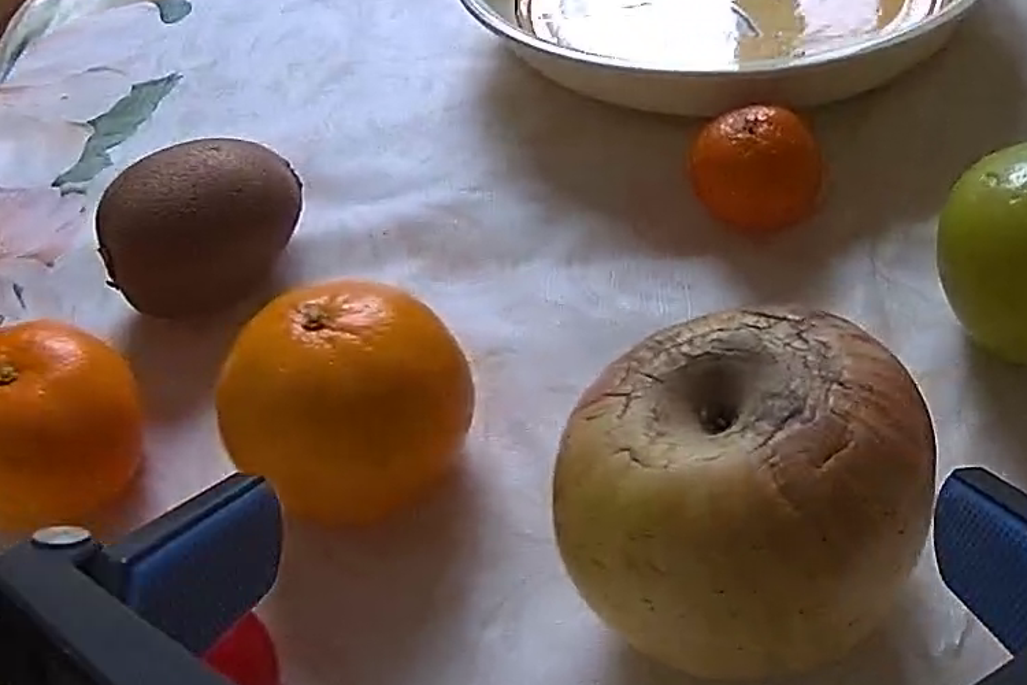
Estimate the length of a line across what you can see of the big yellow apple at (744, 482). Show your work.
Actual size ≈ 6.8 cm
Edges: (744, 310), (744, 680)
Size in pixels = 680 - 310 = 370 px
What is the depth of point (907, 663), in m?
0.19
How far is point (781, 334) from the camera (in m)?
0.18
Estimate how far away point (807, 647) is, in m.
0.16
